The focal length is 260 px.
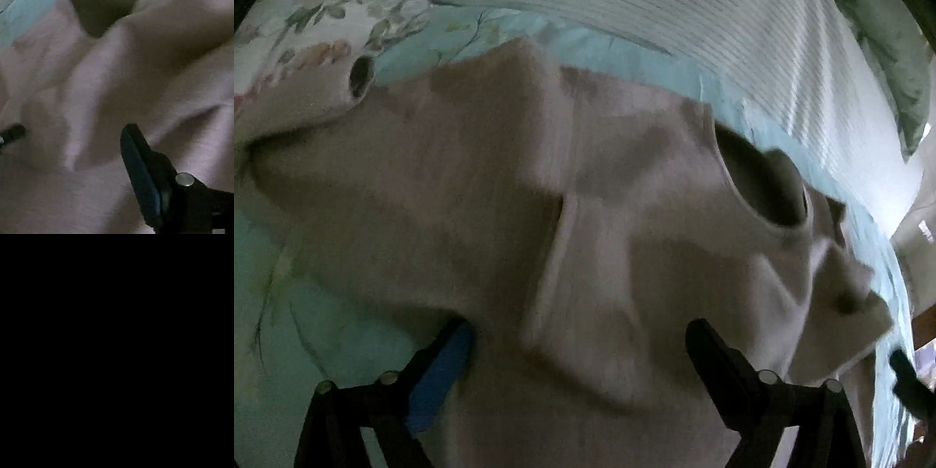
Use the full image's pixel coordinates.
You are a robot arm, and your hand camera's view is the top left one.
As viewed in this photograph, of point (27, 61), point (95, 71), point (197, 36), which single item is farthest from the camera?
point (27, 61)

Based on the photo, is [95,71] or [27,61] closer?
[95,71]

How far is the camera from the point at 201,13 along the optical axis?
0.706ft

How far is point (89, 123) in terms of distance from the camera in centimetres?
25.2

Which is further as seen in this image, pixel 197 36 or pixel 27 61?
pixel 27 61

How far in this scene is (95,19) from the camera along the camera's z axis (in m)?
0.343

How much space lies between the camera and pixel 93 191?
0.210 m

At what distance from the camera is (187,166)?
0.202 meters

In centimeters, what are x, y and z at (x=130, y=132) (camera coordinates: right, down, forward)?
(0.6, 0.7, 11.8)

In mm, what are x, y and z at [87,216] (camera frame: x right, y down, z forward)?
(-21, 83, 204)

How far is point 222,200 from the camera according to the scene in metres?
0.084

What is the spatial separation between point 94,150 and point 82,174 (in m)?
0.024

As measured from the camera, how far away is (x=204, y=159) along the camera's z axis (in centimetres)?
19.7

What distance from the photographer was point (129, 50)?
26.3 centimetres

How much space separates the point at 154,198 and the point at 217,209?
0.023 m

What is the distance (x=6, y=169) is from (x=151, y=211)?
271mm

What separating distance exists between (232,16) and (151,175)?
17.5 centimetres

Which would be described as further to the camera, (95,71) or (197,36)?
(95,71)

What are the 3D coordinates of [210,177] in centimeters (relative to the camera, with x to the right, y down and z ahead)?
(7.4, 5.0, 19.0)

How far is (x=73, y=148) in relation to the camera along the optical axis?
247 millimetres

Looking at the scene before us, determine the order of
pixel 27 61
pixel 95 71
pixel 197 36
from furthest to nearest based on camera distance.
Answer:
pixel 27 61
pixel 95 71
pixel 197 36

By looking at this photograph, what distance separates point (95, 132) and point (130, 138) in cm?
13.2

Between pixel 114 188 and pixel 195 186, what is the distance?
0.120m
